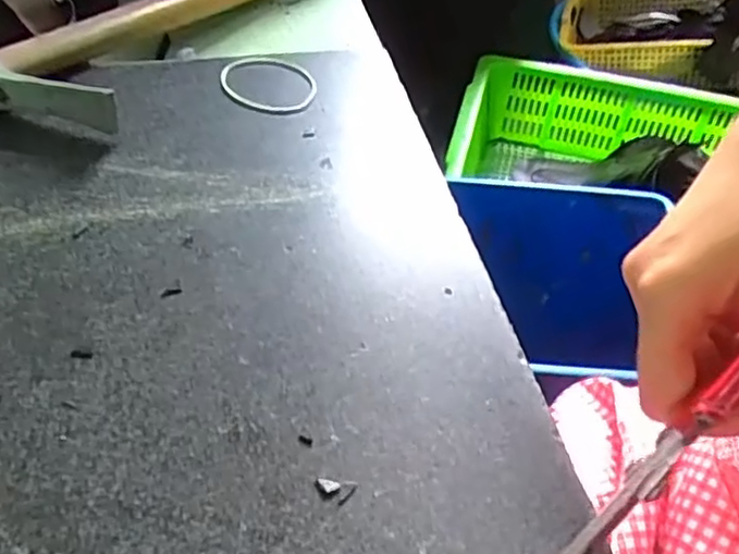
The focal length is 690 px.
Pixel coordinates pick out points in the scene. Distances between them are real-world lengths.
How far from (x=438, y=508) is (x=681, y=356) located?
0.330 feet

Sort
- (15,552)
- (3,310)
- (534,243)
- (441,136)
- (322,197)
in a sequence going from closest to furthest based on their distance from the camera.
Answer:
(15,552) < (3,310) < (322,197) < (534,243) < (441,136)

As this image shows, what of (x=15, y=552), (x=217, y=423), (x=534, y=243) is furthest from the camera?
(x=534, y=243)

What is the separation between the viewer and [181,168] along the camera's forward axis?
1.091ft

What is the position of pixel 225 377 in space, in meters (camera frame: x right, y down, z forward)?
(-0.054, 0.037, 0.257)

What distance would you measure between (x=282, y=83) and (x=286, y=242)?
0.393 feet

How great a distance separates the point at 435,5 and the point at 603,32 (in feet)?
2.697

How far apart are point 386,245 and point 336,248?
0.073 ft

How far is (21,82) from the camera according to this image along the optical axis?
32.8 cm

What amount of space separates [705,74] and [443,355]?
1539mm

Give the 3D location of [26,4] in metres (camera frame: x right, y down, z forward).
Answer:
(-0.180, -0.143, 0.364)

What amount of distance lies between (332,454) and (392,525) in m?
0.032

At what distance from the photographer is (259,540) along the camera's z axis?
0.217 metres

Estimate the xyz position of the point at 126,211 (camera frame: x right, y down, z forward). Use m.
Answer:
(-0.109, -0.029, 0.311)

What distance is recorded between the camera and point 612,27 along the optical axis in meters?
1.755

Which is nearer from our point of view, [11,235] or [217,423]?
[217,423]

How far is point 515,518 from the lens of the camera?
0.229 m

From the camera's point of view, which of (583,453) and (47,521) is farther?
(583,453)

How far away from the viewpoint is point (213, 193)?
0.322 metres

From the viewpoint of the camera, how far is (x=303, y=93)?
378 millimetres

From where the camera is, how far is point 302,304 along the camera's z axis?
283mm

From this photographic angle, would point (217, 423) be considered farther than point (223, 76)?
No

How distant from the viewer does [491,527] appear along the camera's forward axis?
226 mm
